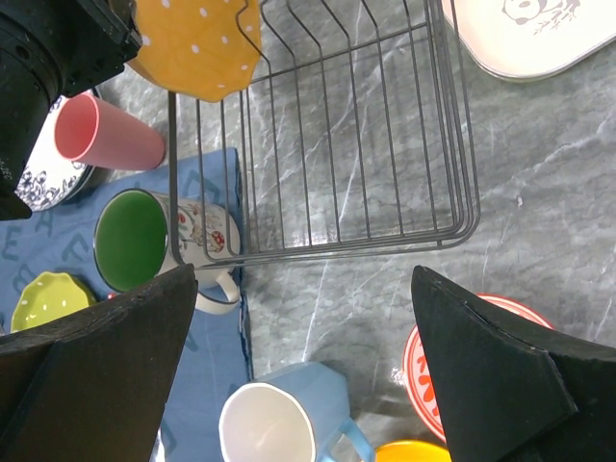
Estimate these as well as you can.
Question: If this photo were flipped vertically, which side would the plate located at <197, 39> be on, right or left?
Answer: left

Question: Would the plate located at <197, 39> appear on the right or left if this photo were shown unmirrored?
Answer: left

